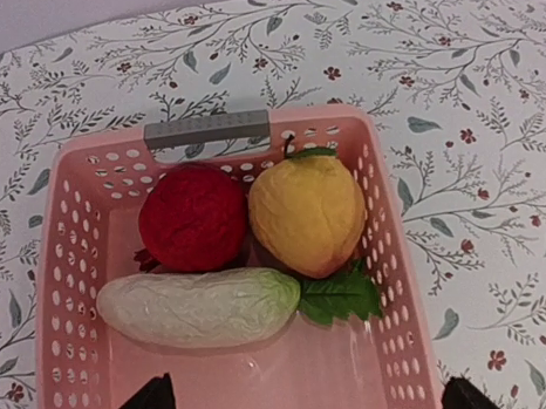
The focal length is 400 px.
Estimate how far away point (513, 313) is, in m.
0.277
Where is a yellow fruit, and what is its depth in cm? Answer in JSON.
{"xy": [307, 213], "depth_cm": 23.2}
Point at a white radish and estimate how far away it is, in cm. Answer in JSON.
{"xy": [196, 306], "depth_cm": 21.8}
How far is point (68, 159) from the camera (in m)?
0.229
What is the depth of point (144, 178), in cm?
26.7
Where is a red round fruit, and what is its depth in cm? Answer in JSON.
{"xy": [191, 218], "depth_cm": 23.2}
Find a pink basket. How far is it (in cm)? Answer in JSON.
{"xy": [74, 309], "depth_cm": 21.2}
